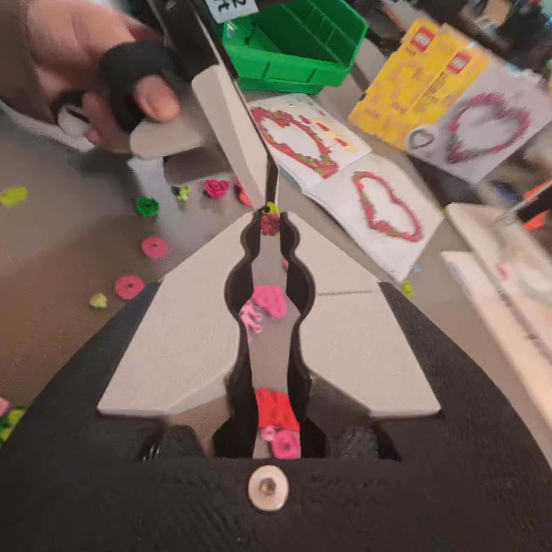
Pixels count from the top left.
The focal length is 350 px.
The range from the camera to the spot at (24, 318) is 17.1 centimeters.
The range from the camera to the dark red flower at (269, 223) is 15.1 centimeters.
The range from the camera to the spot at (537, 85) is 42.6 centimeters.
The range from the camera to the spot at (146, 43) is 15.2 centimeters.
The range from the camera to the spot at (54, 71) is 18.7 centimeters.
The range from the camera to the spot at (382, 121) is 45.6 centimeters.
